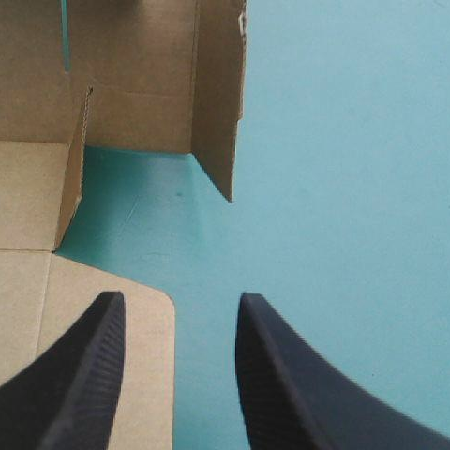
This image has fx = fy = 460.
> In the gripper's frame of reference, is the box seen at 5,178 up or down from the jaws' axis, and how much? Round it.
Down 2 inches
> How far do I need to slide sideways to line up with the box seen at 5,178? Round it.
Left 6 inches
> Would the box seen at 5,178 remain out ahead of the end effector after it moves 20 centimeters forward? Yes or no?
Yes
